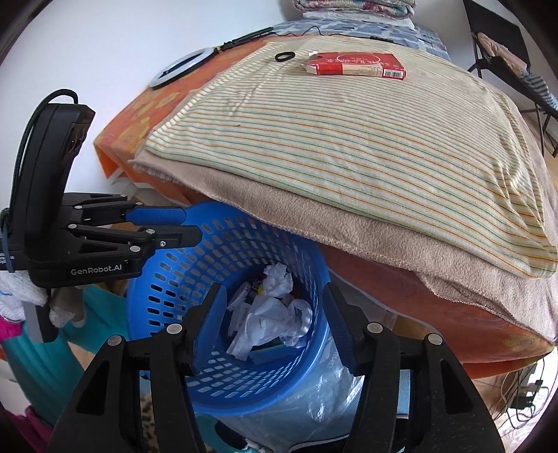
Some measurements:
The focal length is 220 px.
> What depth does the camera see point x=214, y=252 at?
0.342 m
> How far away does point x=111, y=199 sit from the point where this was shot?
0.155 m
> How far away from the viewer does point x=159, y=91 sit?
0.471 m
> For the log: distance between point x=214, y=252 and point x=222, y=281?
0.095 m
